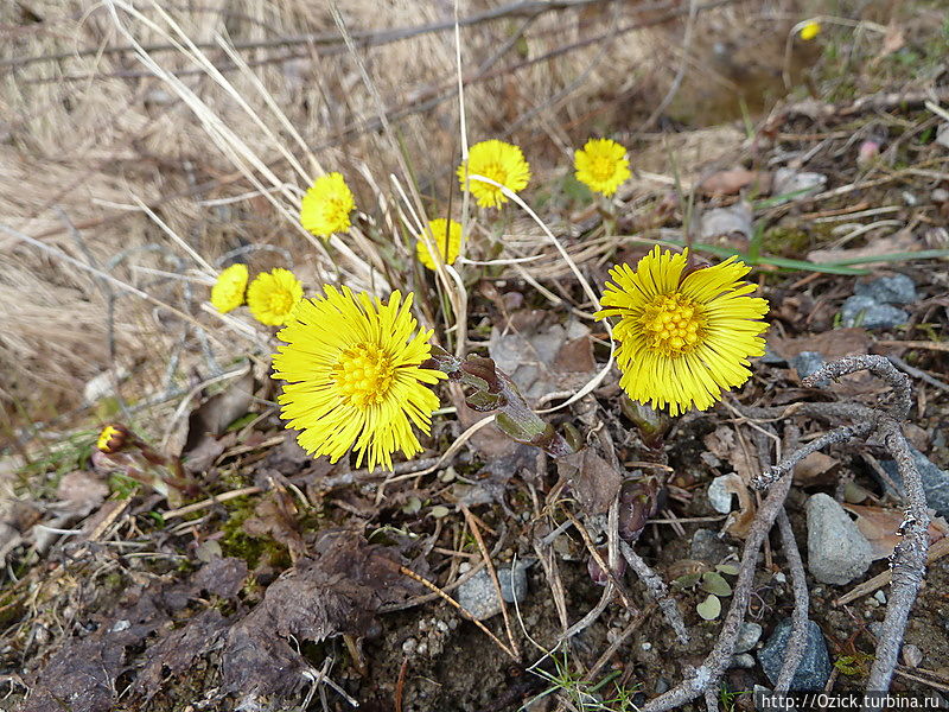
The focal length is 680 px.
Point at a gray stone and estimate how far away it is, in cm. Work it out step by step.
Pixel: (834, 542)
Edge pixels: (817, 494), (848, 583)
Size in pixels = sqrt((848 - 817)^2 + (583 - 494)^2) = 94 px
True size ≈ 1.7 cm
Distance from the camera = focal length * true size / size in pixels = 680 * 1.7 / 94 = 12.3 cm
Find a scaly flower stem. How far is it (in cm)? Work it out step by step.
Pixel: (500, 400)
Edge pixels: (432, 347), (571, 453)
Size in pixels = sqrt((571 - 432)^2 + (453 - 347)^2) = 175 px
True size ≈ 3.2 cm
Distance from the camera = focal length * true size / size in pixels = 680 * 3.2 / 175 = 12.4 cm
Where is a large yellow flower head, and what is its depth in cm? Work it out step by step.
Pixel: (356, 376)
Edge pixels: (325, 286), (389, 469)
Size in pixels = sqrt((389 - 325)^2 + (469 - 286)^2) = 194 px
True size ≈ 3.5 cm
Distance from the camera = focal length * true size / size in pixels = 680 * 3.5 / 194 = 12.3 cm
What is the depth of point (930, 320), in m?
0.15
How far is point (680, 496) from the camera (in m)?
0.14
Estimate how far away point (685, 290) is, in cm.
12.1
